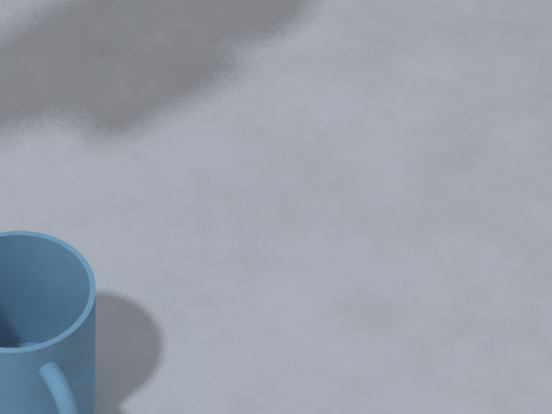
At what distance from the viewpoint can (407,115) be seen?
2.824ft

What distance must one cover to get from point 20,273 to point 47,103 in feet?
0.739

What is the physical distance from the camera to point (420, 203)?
2.617 ft

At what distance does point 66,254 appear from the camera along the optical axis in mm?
608

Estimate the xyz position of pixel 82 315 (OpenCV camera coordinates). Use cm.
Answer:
(-9.6, 5.4, 57.5)

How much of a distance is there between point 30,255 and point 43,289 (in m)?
0.027

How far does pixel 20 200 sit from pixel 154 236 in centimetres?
9.2

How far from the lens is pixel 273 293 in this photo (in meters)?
0.726

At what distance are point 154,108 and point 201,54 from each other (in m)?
0.073

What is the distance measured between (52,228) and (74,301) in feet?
0.403

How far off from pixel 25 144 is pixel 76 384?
243 mm

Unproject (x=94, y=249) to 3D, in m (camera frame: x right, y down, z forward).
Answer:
(-0.115, 0.027, 0.734)

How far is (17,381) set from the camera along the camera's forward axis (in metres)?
0.572

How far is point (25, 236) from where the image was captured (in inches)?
23.95

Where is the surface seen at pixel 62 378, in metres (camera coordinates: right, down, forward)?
(-0.104, 0.083, 0.563)

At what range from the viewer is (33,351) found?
558 millimetres

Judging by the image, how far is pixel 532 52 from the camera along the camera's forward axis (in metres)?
0.933

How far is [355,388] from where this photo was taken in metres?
0.683
